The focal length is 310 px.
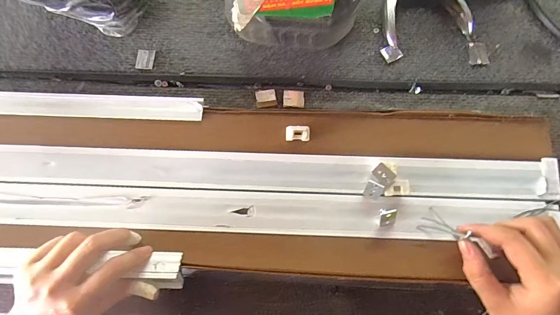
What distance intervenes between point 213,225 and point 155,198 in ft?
0.215

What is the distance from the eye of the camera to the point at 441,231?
30.3cm

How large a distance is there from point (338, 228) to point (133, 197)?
0.208 m

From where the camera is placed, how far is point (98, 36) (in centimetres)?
37.7

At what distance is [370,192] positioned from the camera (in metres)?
0.311

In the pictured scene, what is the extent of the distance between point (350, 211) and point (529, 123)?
211mm

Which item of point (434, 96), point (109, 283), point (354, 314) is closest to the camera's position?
point (109, 283)

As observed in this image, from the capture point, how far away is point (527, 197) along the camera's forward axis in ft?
1.031

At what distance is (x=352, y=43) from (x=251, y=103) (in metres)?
0.139

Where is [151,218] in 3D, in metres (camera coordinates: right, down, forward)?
(-0.129, 0.061, 0.314)

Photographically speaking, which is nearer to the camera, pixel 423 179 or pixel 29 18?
pixel 423 179

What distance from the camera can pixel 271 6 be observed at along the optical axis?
298mm

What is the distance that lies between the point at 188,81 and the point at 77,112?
122mm

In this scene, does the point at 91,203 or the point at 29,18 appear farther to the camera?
the point at 29,18

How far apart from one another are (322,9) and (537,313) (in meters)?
0.316

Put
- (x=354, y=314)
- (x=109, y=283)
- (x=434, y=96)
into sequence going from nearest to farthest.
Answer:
1. (x=109, y=283)
2. (x=354, y=314)
3. (x=434, y=96)

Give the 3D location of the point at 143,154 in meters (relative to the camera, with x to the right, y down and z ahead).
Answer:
(-0.142, -0.003, 0.325)

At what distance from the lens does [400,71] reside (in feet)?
1.186

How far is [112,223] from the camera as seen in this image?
310 millimetres

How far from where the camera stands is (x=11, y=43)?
0.375 meters

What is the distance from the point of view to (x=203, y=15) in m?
0.384

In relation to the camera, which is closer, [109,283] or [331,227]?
[109,283]

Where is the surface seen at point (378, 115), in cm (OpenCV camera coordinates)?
(10.7, -4.6, 34.0)
